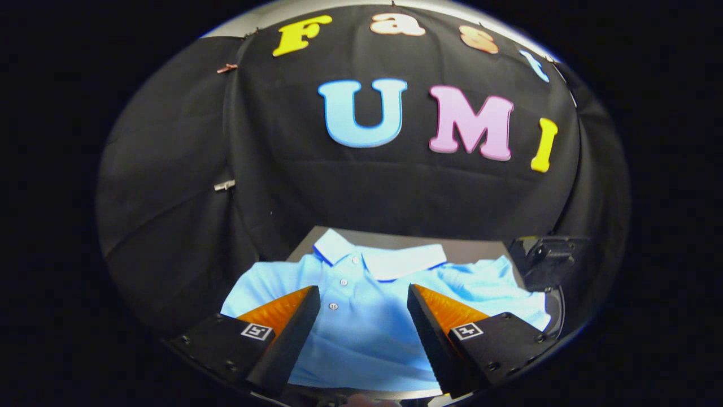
Give the depth of the metal clip at pixel (224, 185) relative to the camera.
A. 23 cm
B. 37 cm
C. 103 cm
D. 62 cm
D
Distance from camera to the spot at (317, 92): does it exceed 20 cm?
A. Yes
B. No
A
Which one's further back, the spot at (478, 198) or the grey table at pixel (480, 250)?
A. the spot at (478, 198)
B. the grey table at pixel (480, 250)
A
